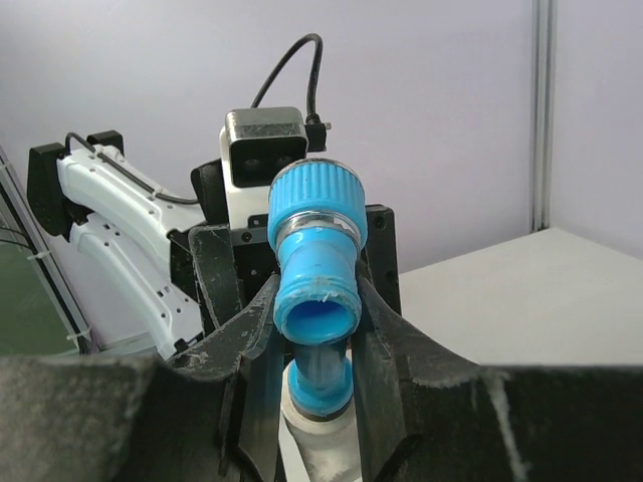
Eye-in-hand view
### Nearer to camera: pixel (x=490, y=69), or pixel (x=333, y=264)?
pixel (x=333, y=264)

### Nearer to camera: pixel (x=20, y=58), or pixel (x=429, y=342)?
pixel (x=429, y=342)

### Nearer to camera: pixel (x=29, y=108), or pixel (x=623, y=214)?
pixel (x=29, y=108)

### What distance separates pixel (x=360, y=35) from the camera? (Unit: cm)
about 71 cm

